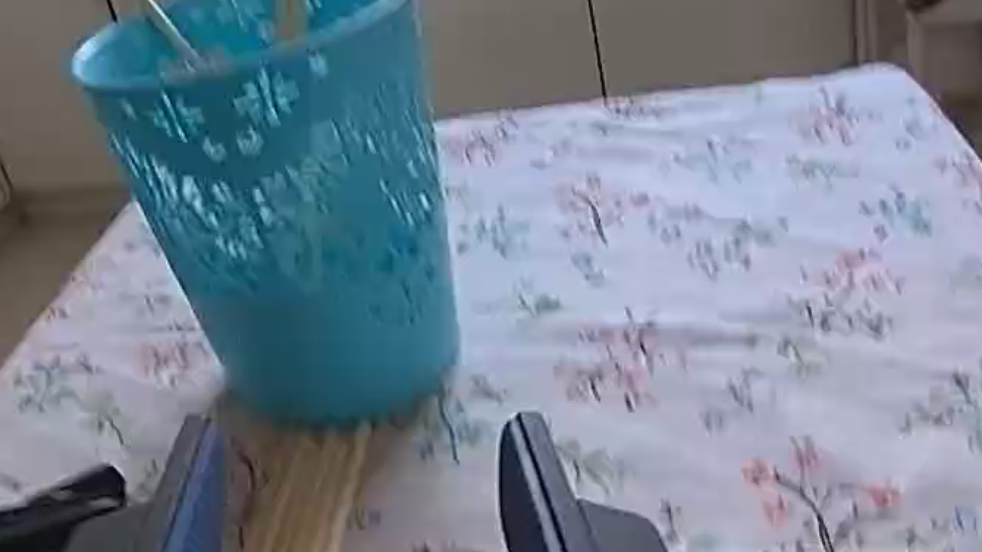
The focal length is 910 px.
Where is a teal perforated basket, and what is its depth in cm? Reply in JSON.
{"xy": [279, 175], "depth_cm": 29.0}
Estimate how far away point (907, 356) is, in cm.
29.6
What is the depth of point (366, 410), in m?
0.352
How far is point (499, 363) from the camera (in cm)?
36.6
